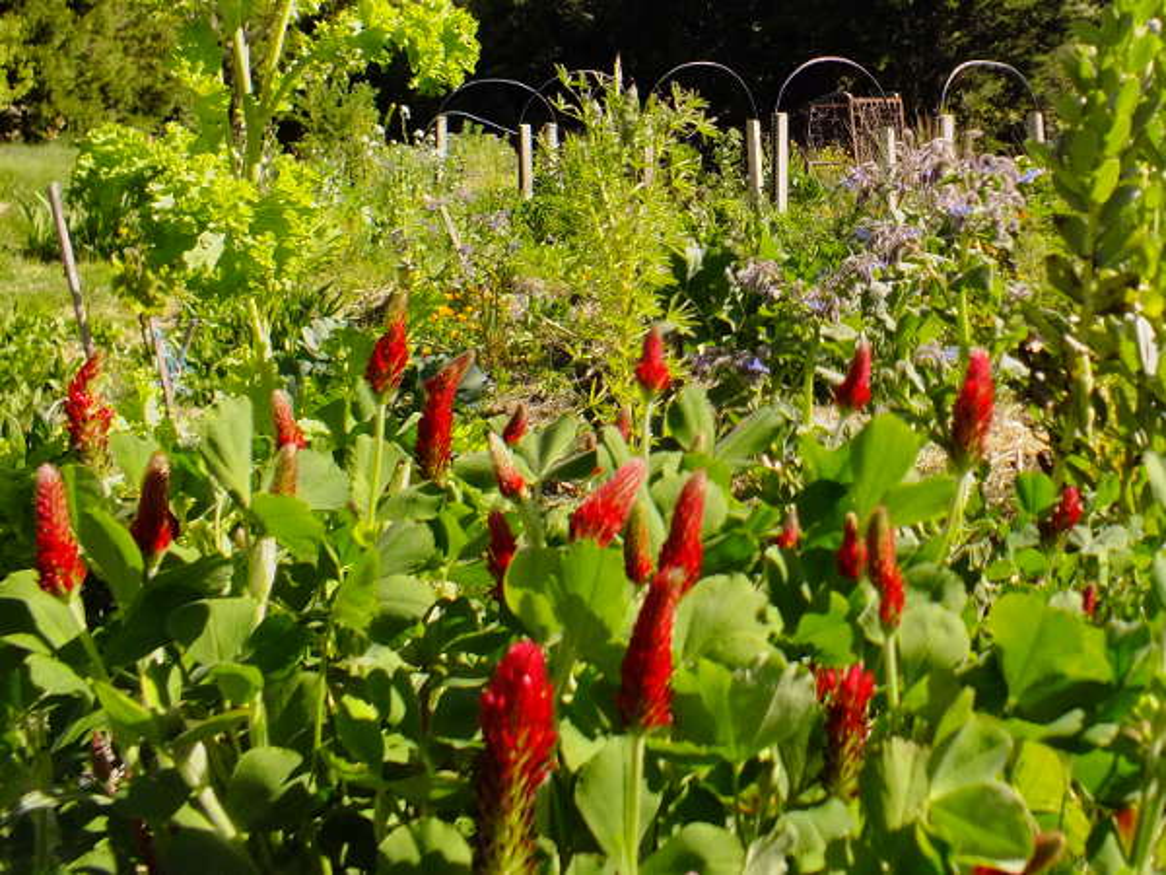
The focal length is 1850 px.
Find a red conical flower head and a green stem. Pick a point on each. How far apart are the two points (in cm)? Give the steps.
Red conical flower head: pixel (651, 656), depth: about 55.2 cm
Green stem: pixel (376, 469), depth: about 73.1 cm
Difference across the image: about 11.5 cm
Depth difference = 73.1 - 55.2 = 17.9 cm
Straight-line distance = sqrt(difference across the image^2 + depth difference^2) = sqrt(11.5^2 + 17.9^2) = 21.3 cm
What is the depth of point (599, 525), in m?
0.616
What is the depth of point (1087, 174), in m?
1.083
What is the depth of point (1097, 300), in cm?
109.0
